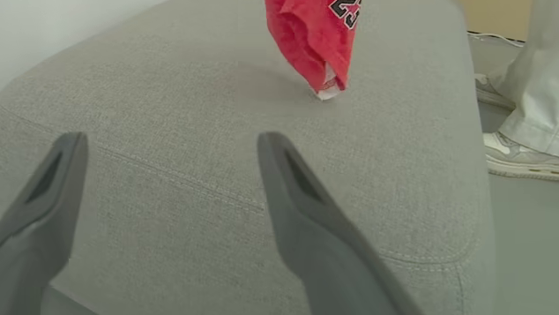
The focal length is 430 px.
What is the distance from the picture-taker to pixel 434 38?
0.696m

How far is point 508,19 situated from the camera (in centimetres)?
196.3

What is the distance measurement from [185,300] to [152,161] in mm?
129

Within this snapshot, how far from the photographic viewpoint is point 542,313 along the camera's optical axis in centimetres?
75.3

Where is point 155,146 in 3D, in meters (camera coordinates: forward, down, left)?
(0.391, -0.008, 0.114)

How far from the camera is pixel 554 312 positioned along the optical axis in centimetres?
75.9

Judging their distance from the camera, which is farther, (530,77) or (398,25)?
(530,77)

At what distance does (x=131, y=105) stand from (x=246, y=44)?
0.601ft

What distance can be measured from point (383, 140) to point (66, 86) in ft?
1.074

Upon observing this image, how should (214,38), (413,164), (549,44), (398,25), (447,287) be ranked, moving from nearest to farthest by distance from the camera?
(447,287) < (413,164) < (214,38) < (398,25) < (549,44)

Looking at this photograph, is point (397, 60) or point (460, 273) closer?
point (460, 273)

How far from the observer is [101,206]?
0.393 metres

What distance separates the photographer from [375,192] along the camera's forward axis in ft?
1.251

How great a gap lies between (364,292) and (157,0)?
2.923ft

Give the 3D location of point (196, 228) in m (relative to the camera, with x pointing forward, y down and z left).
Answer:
(0.379, 0.063, 0.072)

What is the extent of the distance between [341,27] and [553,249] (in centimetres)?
70.9

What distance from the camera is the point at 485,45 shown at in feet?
6.112

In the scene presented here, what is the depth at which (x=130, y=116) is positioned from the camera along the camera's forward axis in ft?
1.337

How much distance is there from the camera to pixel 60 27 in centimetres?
60.9

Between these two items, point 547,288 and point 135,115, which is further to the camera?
point 547,288

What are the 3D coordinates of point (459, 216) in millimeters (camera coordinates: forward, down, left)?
(392, 45, -141)

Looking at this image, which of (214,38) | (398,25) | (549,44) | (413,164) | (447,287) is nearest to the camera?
(447,287)

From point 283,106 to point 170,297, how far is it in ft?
0.696
